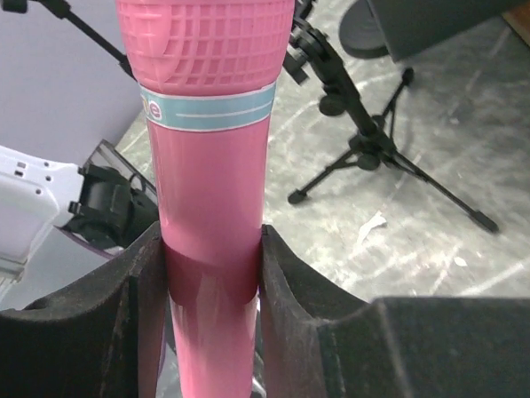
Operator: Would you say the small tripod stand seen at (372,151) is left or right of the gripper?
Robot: right
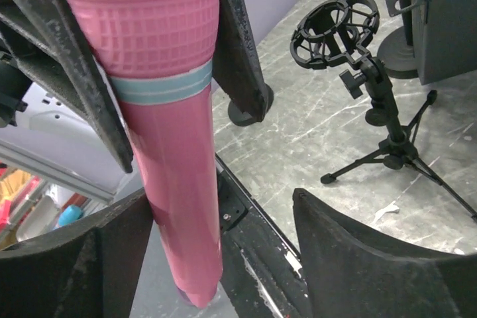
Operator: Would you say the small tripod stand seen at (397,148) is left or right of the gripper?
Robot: right
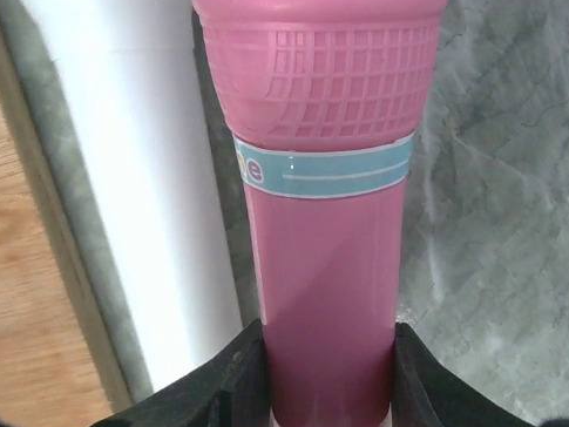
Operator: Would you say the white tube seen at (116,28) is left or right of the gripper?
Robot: left
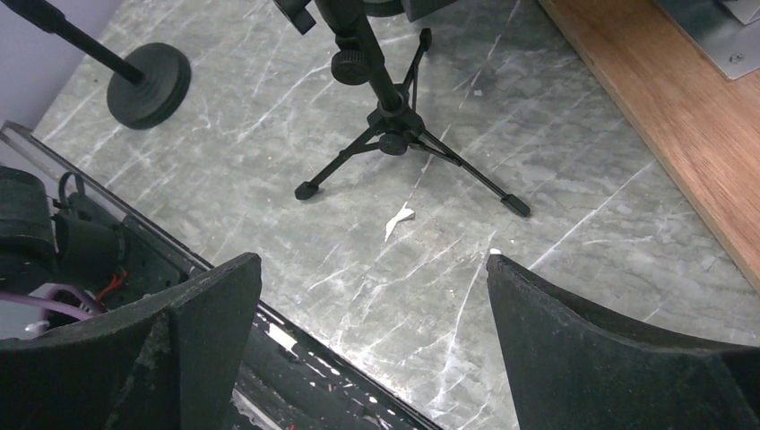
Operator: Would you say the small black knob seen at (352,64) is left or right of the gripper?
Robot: left
